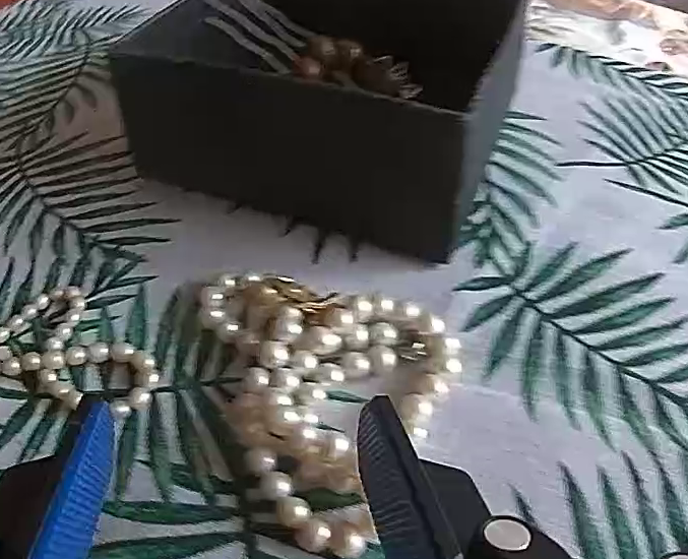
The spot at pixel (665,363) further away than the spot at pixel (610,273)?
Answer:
nope
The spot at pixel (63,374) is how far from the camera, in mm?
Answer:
170
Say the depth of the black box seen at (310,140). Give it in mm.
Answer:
188
